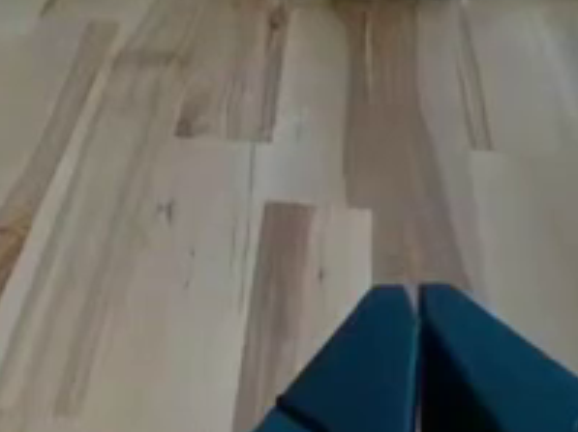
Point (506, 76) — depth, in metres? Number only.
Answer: 0.475
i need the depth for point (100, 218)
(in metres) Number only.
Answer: 0.377
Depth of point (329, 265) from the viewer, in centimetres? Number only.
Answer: 36.3
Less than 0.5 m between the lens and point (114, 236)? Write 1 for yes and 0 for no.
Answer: 1
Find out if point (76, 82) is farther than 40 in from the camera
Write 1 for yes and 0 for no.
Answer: 0
